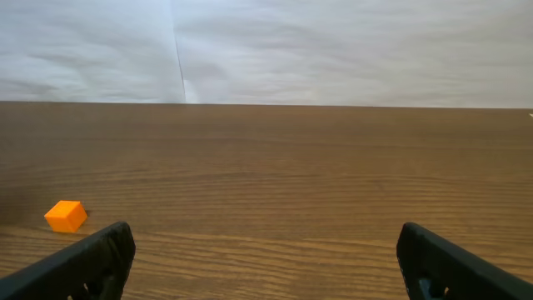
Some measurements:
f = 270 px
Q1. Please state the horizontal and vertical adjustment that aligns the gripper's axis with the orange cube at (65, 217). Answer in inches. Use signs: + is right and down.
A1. (-9.2, 5.5)

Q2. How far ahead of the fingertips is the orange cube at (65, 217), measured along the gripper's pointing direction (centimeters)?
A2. 16.2

